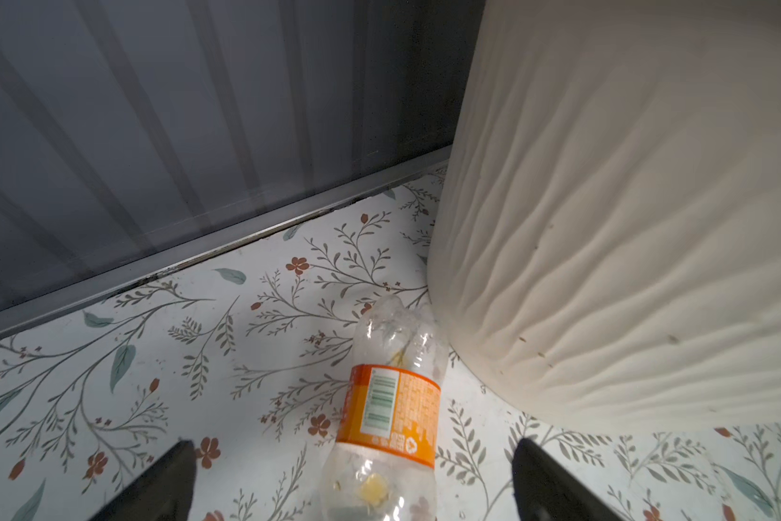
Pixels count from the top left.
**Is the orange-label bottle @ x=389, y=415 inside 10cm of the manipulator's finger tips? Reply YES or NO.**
YES

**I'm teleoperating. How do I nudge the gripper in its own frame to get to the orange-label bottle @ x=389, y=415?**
right 2.1cm, then down 4.9cm, then forward 5.8cm

